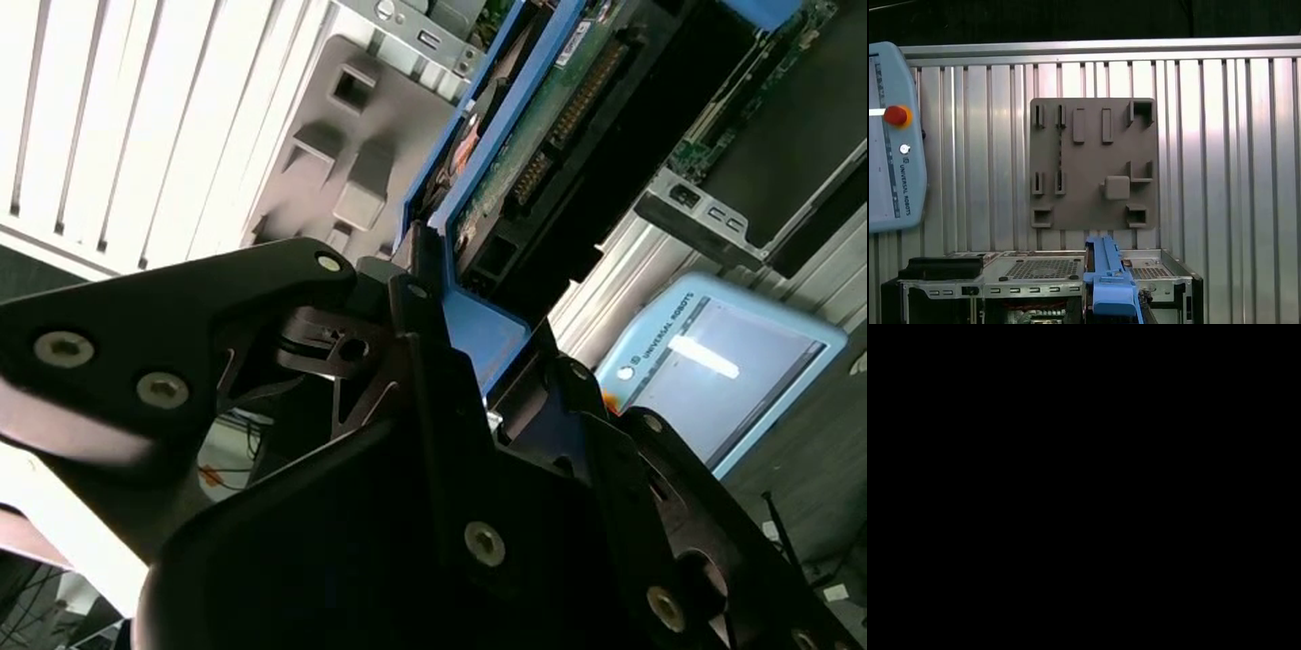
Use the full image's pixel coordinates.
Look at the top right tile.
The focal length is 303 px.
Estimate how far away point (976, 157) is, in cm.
50.4
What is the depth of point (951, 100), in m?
0.505
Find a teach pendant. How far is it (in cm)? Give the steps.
Pixel: (875, 137)
Endpoints: (886, 42), (886, 230)
Apparent size = 230 − 42 = 188 px
Real size ≈ 29.4 cm
Depth = focal length × real size ÷ apparent size = 303 × 29.4 ÷ 188 = 47.4 cm
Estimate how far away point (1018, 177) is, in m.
0.503
